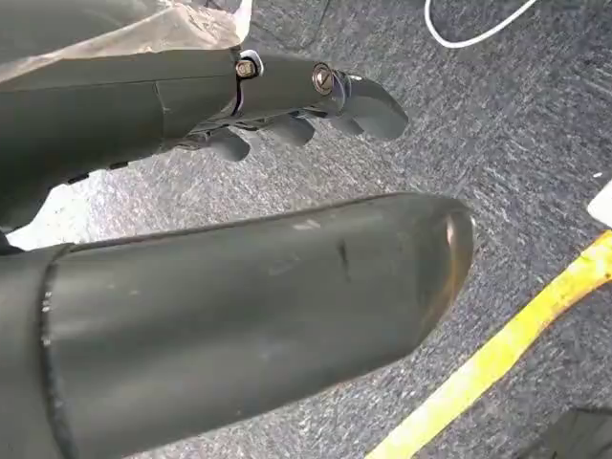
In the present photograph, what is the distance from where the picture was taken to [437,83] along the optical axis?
624 millimetres

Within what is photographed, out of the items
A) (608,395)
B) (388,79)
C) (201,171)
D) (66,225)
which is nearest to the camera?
(608,395)

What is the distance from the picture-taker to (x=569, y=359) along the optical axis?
1.601ft

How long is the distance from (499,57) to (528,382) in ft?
1.420

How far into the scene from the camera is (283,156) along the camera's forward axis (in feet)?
2.514

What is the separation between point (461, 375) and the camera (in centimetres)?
55.7

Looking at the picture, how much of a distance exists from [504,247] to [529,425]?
21.8 centimetres

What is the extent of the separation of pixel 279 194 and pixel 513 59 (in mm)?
419

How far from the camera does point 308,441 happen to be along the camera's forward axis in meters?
0.677

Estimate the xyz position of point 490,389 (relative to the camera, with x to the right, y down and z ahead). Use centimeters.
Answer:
(23.7, 20.7, 53.4)

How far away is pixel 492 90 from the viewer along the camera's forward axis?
1.900ft

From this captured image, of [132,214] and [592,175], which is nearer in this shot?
[592,175]

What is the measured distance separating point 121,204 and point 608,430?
1049mm

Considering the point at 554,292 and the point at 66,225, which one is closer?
the point at 554,292

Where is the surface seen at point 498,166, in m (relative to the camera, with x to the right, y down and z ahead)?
(0.259, -0.084, 0.561)

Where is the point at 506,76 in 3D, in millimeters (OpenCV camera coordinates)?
(274, -211, 571)

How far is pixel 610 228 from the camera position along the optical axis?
0.481 metres

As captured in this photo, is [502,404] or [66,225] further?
[66,225]

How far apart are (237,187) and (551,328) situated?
22.56 inches

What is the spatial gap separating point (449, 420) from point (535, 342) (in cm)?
15.6

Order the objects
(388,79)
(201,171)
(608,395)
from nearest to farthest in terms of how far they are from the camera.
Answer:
(608,395) → (388,79) → (201,171)

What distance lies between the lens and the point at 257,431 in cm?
73.2

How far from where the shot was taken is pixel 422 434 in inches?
22.75
